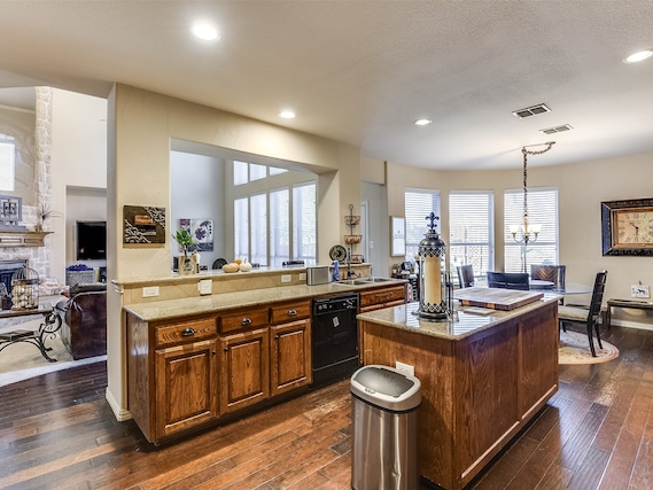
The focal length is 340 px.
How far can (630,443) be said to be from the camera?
241 centimetres

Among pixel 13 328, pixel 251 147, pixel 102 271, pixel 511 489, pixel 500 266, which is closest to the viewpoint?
pixel 511 489

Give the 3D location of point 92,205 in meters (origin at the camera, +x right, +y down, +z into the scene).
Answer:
(-5.82, -0.97, 8.57)

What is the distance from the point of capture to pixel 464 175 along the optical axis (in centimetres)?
687

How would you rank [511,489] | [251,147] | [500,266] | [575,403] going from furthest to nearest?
1. [500,266]
2. [251,147]
3. [575,403]
4. [511,489]

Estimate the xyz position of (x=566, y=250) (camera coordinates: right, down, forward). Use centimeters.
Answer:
(434, 10, 622)

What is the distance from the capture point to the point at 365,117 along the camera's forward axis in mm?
3755

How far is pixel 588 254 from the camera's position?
6.00 m

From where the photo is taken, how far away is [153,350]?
7.69 ft

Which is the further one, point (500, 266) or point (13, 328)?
point (500, 266)

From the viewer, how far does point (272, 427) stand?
269cm

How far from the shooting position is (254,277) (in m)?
3.67

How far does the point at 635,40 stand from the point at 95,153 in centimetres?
963

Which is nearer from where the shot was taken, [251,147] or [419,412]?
[419,412]

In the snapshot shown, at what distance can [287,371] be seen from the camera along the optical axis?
309 cm

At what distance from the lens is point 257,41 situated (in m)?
2.28

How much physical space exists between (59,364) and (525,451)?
15.8 feet

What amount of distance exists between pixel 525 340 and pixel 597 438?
0.86 metres

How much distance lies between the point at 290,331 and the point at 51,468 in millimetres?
1816

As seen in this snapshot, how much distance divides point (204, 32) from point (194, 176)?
806 centimetres

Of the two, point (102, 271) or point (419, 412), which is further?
point (102, 271)

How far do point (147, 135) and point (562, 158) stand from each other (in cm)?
619

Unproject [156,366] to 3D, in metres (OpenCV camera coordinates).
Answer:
(-1.16, 0.83, 2.35)
